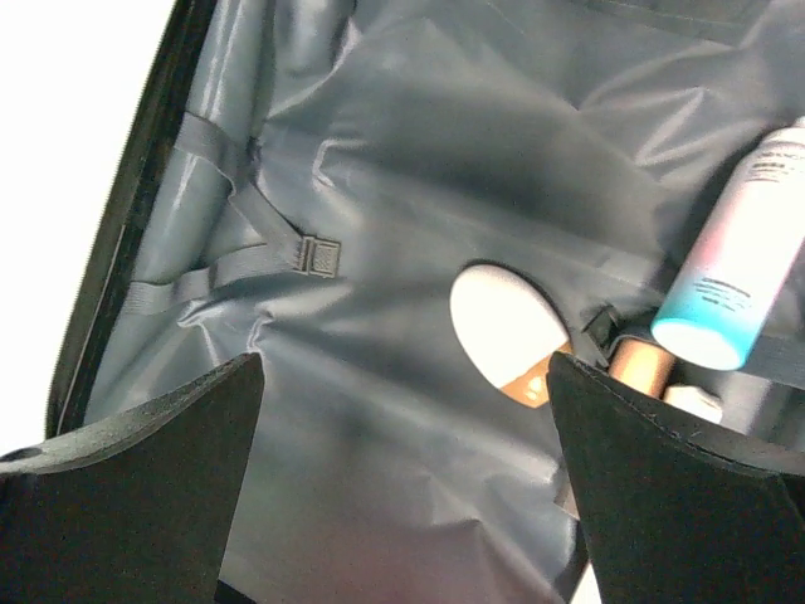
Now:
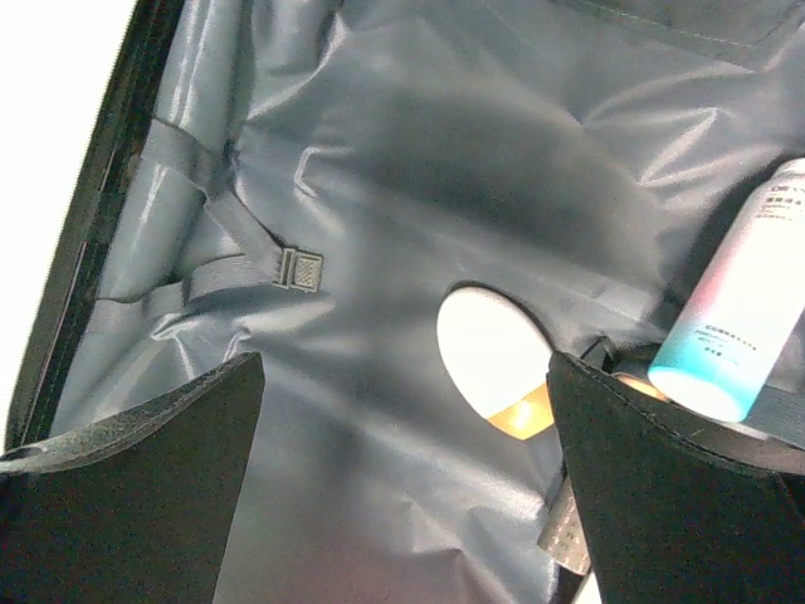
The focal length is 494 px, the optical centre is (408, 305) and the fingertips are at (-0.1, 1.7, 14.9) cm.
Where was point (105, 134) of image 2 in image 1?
[143, 125]
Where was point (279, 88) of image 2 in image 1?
[298, 88]
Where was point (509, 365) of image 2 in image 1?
[519, 336]
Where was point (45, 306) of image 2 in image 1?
[86, 286]
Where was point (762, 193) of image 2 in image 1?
[749, 161]
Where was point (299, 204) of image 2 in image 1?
[318, 194]
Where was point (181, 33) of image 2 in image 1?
[212, 34]
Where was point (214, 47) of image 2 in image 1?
[241, 47]
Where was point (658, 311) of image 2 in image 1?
[658, 277]
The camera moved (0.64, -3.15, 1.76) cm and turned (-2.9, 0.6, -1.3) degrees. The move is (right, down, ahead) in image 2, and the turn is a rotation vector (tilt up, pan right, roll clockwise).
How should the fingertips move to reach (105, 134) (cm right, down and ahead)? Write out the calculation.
Match in image 1: (143, 125)
Lens distortion: small
With the camera's turn undone = (143, 125) rotated by (2.9, -0.6, 1.3) degrees = (135, 89)
Parallax in y = 89 - 134 = -45 px
Pixels from centre = 89 - 305 = -216 px
Depth = (focal length * move down - pixels from centre * move ahead) / parallax = (494 * (-3.15) - (-216) * 1.76) / (-45) = (-1556.1 - (-380.16)) / (-45) = -1175.94 / (-45) = 26.1 cm
Right of the camera: about -16.2 cm
Down from the camera: about -9.2 cm
Offset = (right, down, depth) - fingertips = (-16.2, -9.2, 26.1) - (-0.1, 1.7, 14.9) = (-16.1, -10.9, 11.2) cm
If I closed now, would that point be between the fingertips? no
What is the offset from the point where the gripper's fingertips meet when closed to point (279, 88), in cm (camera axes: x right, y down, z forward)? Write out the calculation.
Match in image 1: (298, 88)
Lens distortion: small
With the camera's turn undone = (298, 88) rotated by (2.9, -0.6, 1.3) degrees = (295, 54)
Parallax in y = 54 - 88 = -34 px
Pixels from centre = 54 - 305 = -251 px
Depth = (focal length * move down - pixels from centre * move ahead) / parallax = (494 * (-3.15) - (-251) * 1.76) / (-34) = (-1556.1 - (-441.76)) / (-34) = -1114.34 / (-34) = 32.8 cm
Right of the camera = (x - centre x) * depth / focal length = (279 - 408) * 32.8 / 494 = -8.6 cm
Down from the camera = (y - centre y) * depth / focal length = (88 - 305) * 32.8 / 494 = -14.4 cm
Offset = (right, down, depth) - fingertips = (-8.6, -14.4, 32.8) - (-0.1, 1.7, 14.9) = (-8.5, -16.1, 17.9) cm
If I closed now, would that point be between the fingertips? no
